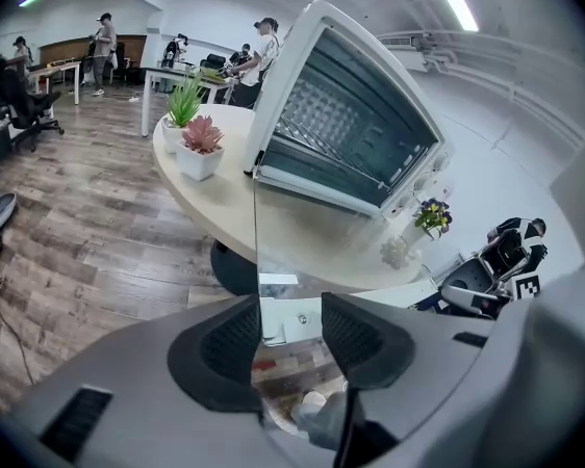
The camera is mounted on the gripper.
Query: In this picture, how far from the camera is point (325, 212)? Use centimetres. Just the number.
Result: 26.7
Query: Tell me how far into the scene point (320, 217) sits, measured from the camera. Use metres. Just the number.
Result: 0.222
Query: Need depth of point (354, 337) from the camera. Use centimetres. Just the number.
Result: 7.0
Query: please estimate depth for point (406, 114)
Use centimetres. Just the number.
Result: 21.6
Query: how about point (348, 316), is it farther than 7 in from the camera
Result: No
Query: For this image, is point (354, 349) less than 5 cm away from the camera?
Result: No
